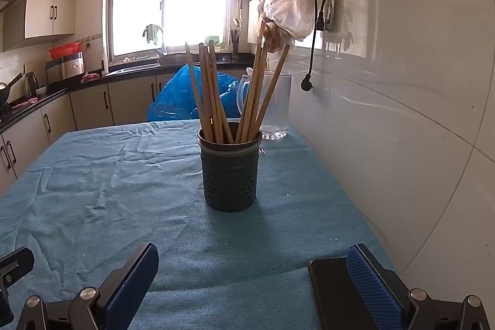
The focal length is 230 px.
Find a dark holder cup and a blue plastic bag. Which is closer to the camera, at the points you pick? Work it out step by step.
Dark holder cup: pixel (230, 167), depth ≈ 26.9 cm
Blue plastic bag: pixel (174, 102), depth ≈ 78.8 cm
Compare the depths: 26.9 < 78.8
Closer: dark holder cup
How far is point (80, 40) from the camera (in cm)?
136.5
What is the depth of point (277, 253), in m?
0.252
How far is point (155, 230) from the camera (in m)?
0.270
